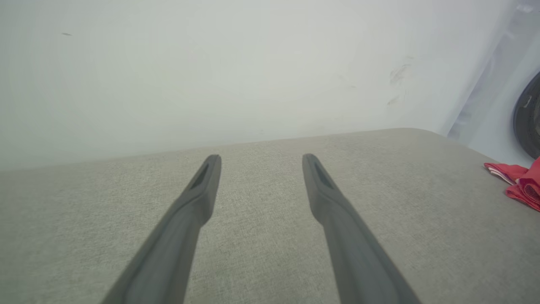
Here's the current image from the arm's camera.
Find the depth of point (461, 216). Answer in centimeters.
Around 25.0cm
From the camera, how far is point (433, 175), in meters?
Around 0.328m
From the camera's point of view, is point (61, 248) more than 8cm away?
Yes
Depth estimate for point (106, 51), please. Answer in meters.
Around 0.359m
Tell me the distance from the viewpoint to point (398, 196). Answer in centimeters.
Around 27.3cm
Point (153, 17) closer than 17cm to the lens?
No
